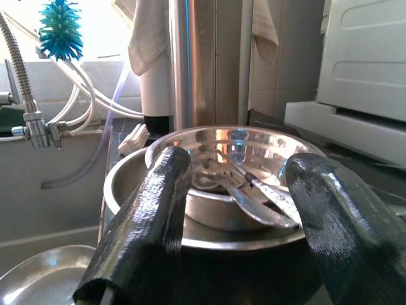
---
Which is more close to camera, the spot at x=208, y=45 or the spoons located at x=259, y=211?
spoons located at x=259, y=211
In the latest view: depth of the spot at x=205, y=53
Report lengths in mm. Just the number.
331
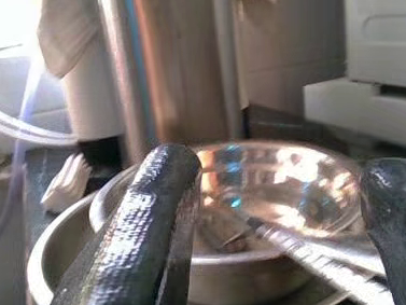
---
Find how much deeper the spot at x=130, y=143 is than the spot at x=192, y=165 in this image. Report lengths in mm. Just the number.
297
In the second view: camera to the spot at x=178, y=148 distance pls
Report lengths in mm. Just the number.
93
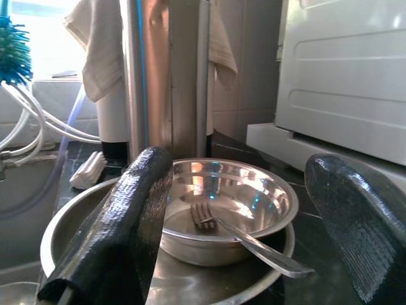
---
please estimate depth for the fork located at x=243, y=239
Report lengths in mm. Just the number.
175
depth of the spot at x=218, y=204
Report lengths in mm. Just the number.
261
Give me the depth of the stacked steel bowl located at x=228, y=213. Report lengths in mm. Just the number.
252
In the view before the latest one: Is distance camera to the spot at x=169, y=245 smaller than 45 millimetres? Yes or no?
No.
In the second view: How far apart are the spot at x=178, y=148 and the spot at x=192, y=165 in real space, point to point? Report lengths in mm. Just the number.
6
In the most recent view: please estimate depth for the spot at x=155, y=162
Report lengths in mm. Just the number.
83
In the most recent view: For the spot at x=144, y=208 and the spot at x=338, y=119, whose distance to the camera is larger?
spot at x=338, y=119
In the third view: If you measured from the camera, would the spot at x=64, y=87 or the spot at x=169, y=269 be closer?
spot at x=169, y=269
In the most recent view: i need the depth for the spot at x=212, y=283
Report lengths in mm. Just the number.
186
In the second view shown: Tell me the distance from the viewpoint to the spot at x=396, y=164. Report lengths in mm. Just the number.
87
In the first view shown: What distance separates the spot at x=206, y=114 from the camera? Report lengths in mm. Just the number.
355
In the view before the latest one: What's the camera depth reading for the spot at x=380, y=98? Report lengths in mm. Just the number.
504
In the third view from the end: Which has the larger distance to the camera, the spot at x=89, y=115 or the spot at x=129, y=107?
spot at x=129, y=107
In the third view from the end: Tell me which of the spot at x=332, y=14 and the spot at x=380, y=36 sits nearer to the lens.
spot at x=380, y=36
